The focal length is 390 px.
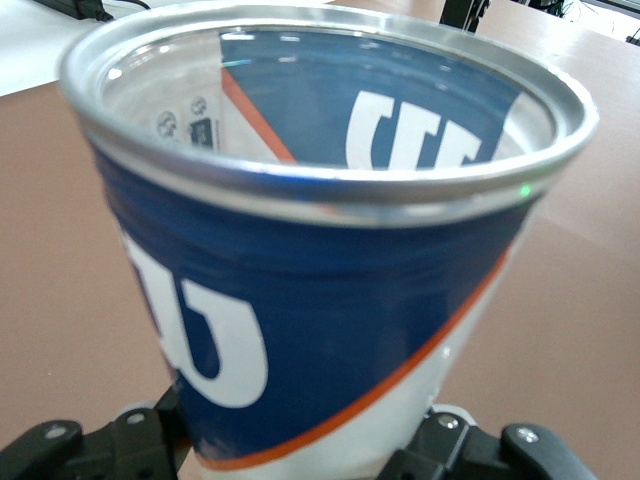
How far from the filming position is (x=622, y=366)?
0.289m

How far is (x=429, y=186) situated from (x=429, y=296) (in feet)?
0.083

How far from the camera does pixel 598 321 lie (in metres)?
0.315

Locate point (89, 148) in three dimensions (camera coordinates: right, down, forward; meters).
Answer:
(-0.219, -0.090, 0.360)

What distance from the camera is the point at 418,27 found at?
0.424 feet

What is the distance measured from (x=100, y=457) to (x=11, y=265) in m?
0.233

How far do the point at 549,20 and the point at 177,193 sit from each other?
115.8cm

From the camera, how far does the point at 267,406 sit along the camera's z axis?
0.088 m

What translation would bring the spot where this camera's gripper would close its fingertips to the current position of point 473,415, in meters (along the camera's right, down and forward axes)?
(0.106, 0.047, 0.082)

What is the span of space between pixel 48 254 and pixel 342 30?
0.861 ft

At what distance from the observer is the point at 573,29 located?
90.4 centimetres

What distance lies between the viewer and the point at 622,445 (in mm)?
248

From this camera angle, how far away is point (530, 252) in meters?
0.359

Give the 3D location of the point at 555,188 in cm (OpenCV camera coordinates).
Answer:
(26.5, -6.4, 43.9)

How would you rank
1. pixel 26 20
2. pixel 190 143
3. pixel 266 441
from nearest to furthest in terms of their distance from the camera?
pixel 266 441
pixel 190 143
pixel 26 20

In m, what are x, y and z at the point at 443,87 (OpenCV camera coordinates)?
(0.041, -0.053, 0.131)

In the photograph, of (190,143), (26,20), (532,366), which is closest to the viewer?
(190,143)

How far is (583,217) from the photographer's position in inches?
16.13

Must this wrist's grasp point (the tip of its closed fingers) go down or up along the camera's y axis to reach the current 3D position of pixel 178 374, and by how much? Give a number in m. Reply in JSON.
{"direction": "up", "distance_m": 0.029}

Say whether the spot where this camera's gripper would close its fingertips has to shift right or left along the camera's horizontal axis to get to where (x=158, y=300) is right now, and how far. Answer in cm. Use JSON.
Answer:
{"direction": "left", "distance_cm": 2.6}

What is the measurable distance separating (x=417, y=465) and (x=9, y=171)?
388mm

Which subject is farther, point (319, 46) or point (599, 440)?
point (599, 440)

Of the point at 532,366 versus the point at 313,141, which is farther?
the point at 532,366

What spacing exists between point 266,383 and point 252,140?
0.088 meters

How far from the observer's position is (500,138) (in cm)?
12.2

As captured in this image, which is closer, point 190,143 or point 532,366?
point 190,143

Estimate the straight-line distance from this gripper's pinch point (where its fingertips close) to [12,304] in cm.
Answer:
20.8
